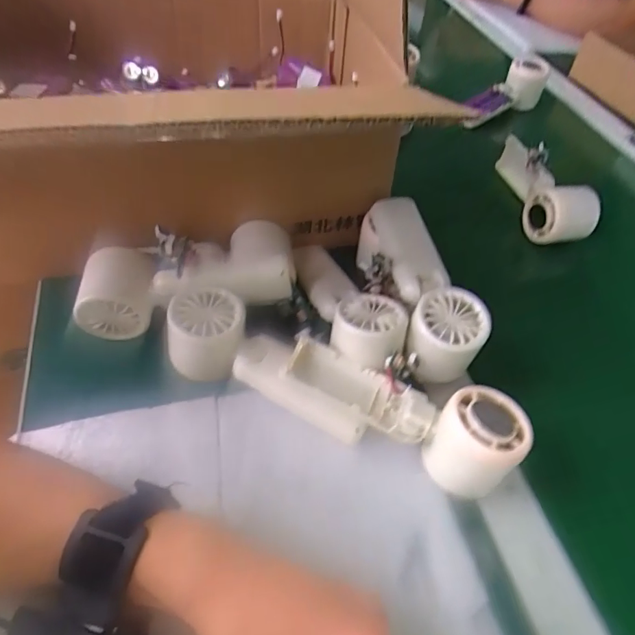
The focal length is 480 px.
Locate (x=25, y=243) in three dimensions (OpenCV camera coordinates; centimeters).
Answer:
(-23.8, -6.0, 39.5)

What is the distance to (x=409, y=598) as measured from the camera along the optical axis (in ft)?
0.91

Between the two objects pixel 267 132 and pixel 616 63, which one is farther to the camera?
pixel 616 63

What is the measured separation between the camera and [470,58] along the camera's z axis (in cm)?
105.2

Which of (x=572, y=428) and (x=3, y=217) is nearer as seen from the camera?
(x=3, y=217)

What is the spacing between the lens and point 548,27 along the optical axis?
979 millimetres

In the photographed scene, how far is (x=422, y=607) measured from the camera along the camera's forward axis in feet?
0.90

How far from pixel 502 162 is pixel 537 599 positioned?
1.628 ft

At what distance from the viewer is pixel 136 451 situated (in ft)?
1.07

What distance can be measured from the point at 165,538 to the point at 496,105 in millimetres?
710

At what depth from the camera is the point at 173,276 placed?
1.233 ft

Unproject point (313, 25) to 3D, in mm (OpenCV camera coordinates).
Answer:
(-5, -349, 579)

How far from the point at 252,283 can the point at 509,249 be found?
13.63 inches

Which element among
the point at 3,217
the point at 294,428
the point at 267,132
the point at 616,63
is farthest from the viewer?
the point at 616,63

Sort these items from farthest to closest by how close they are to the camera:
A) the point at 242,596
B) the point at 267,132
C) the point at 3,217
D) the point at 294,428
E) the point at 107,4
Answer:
the point at 107,4 > the point at 3,217 > the point at 294,428 > the point at 267,132 > the point at 242,596

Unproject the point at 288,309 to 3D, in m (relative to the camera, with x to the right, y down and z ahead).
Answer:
(-0.025, -0.007, 0.415)

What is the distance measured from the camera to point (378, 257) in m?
0.39

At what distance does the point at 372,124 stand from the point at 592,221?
347 mm

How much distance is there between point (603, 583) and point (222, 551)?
1.562ft

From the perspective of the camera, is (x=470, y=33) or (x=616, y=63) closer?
(x=616, y=63)

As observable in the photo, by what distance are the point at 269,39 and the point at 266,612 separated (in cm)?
63.6

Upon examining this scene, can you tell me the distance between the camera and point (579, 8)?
0.95 metres

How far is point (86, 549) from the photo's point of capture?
22.8 cm
